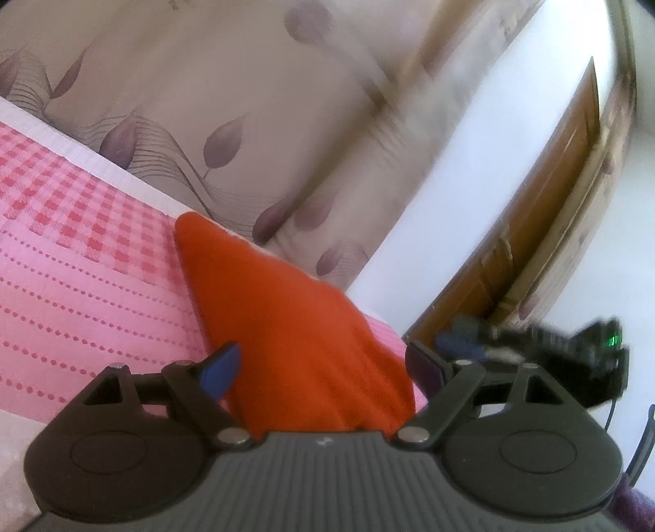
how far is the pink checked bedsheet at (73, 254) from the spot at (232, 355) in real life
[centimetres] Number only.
16.8
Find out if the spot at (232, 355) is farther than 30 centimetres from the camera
no
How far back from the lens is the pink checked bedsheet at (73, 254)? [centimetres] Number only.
17.5
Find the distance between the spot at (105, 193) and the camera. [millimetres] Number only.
263
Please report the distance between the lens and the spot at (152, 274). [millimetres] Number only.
241
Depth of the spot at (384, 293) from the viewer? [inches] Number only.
31.4
